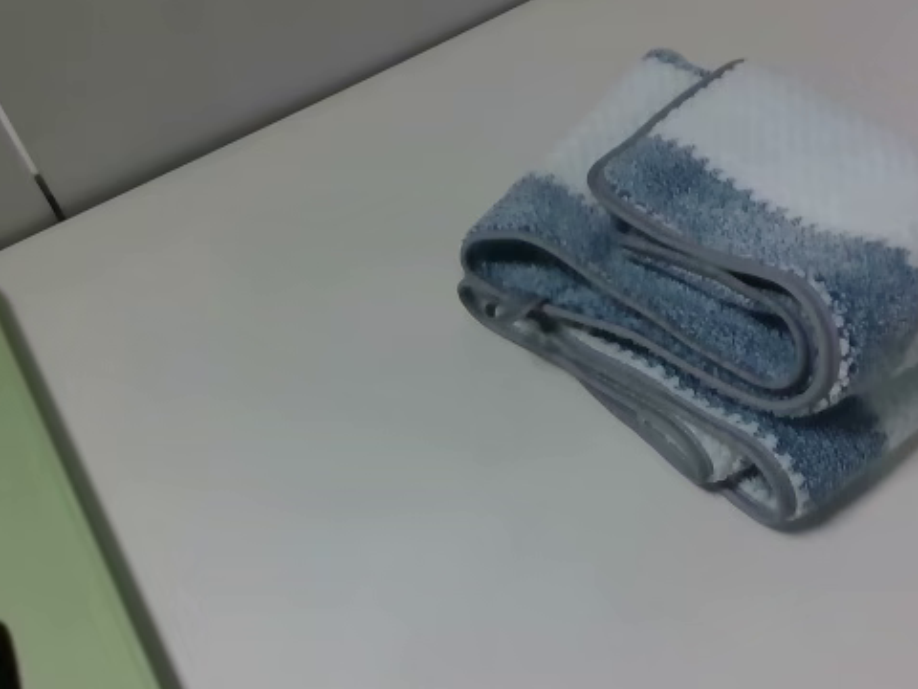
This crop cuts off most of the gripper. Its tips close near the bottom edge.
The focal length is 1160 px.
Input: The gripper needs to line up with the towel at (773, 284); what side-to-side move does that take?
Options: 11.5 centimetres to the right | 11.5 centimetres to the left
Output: 11.5 centimetres to the right
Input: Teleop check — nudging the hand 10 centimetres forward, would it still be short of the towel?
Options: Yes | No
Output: Yes
